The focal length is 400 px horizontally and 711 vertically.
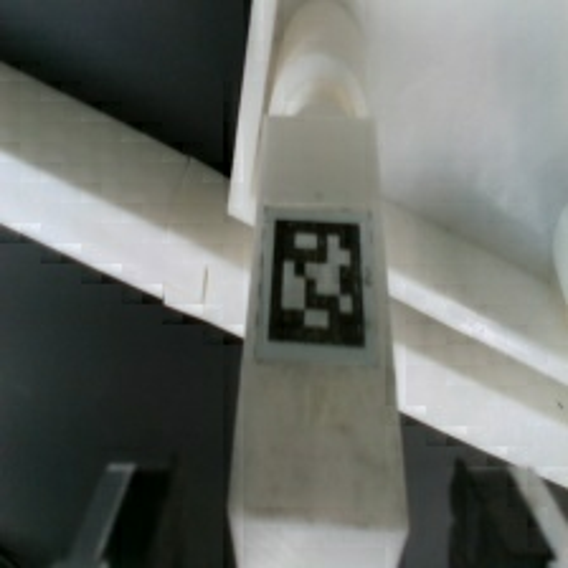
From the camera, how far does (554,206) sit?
16.4cm

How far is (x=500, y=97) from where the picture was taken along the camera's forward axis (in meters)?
0.149

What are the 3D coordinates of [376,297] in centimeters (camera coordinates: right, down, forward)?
(2.0, 0.2, 8.8)

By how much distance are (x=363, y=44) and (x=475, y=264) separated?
2.85 inches

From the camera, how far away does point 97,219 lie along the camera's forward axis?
154 millimetres

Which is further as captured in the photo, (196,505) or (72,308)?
(196,505)

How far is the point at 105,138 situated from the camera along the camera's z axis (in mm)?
166

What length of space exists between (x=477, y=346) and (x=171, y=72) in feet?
0.480

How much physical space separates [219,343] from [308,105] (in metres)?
0.112

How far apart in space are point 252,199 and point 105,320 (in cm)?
11.7

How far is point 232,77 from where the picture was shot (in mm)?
161

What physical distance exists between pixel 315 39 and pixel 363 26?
0.079 feet

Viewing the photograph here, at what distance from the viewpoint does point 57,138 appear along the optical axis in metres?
0.158

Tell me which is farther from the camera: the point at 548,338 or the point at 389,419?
the point at 548,338

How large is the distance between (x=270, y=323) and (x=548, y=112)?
13.0 cm

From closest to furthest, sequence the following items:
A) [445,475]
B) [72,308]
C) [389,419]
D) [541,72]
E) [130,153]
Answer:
1. [389,419]
2. [541,72]
3. [130,153]
4. [72,308]
5. [445,475]

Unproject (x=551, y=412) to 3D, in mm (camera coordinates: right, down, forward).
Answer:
(117, 33, 178)

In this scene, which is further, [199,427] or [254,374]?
[199,427]

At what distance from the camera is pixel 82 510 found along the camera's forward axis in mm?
294

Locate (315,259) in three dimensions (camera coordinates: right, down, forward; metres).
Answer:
(0.006, -0.003, 0.093)

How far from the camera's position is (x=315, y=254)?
3.71 inches

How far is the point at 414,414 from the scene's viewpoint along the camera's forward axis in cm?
17.9

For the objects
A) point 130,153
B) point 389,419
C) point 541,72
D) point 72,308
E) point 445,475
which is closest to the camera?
point 389,419
